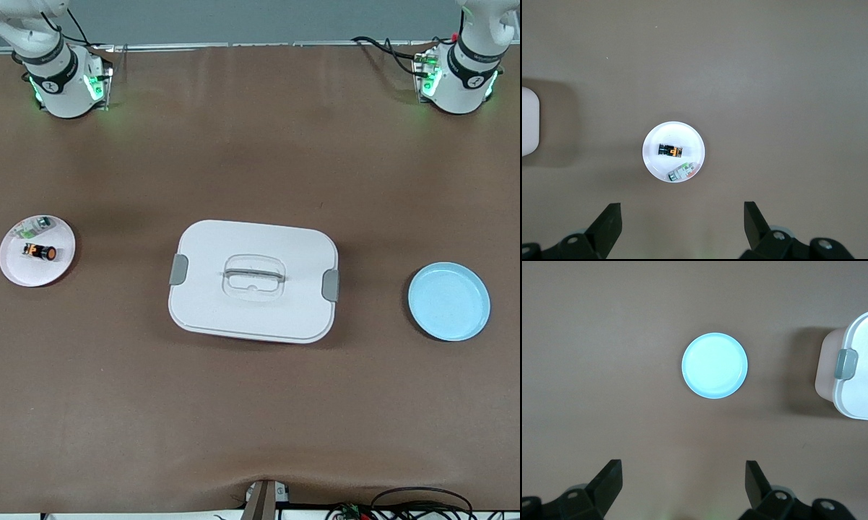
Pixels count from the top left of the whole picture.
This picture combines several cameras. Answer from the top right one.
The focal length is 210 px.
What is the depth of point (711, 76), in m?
0.618
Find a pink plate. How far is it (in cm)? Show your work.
Pixel: (656, 162)
Edges: (641, 152), (705, 152)
Span in pixels = 705 - 641 = 64 px
Actual span ≈ 18.6 cm
Distance = focal length × actual span / span in pixels = 210 × 18.6 / 64 = 61.0 cm
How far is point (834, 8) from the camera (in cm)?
60.6
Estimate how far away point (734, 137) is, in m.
0.640
